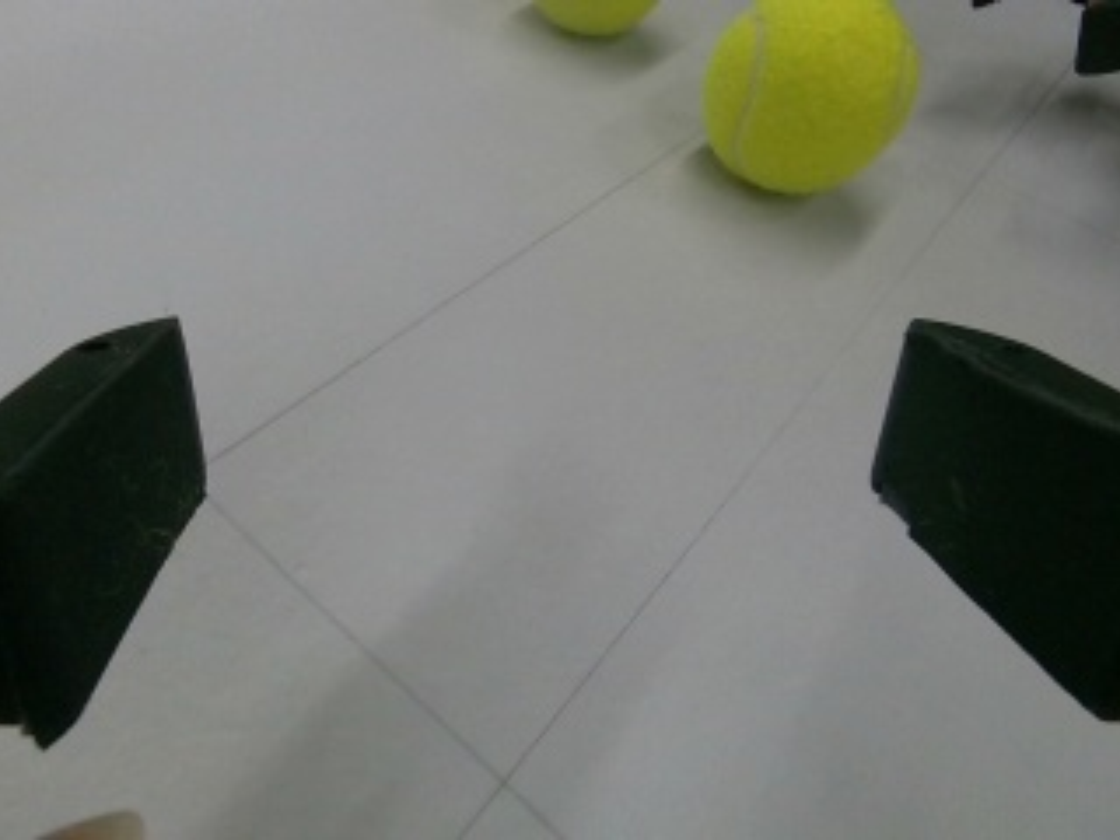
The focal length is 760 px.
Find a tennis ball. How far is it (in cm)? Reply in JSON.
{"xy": [813, 71], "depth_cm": 22.6}
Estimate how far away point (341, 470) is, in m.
0.174
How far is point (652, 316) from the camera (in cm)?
22.3
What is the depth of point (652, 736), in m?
0.145
